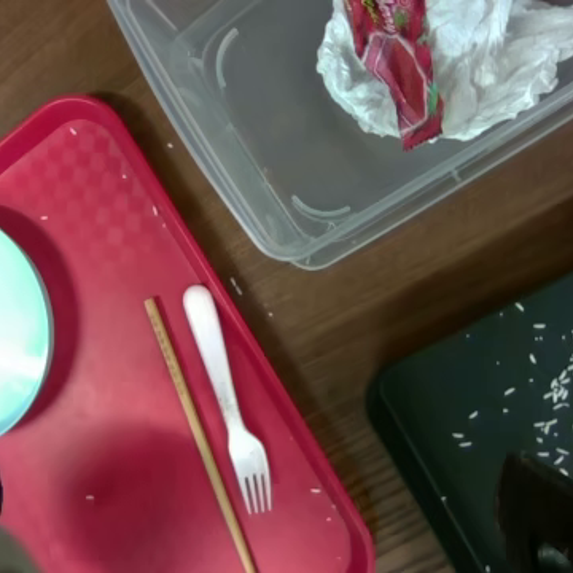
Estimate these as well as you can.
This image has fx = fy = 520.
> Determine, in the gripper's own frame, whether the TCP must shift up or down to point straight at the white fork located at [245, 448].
Down
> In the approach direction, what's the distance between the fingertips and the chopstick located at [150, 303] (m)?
0.262 m
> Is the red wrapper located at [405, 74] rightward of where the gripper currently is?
Yep
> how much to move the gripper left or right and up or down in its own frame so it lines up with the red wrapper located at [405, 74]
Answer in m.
0.088 m right / 0.059 m up
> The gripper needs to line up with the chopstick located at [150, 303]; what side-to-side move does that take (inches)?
2.8 in left
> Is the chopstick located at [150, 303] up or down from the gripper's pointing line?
Down
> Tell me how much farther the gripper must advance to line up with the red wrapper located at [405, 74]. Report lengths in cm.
24.4 cm
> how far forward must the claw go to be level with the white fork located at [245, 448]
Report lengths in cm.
20.5 cm
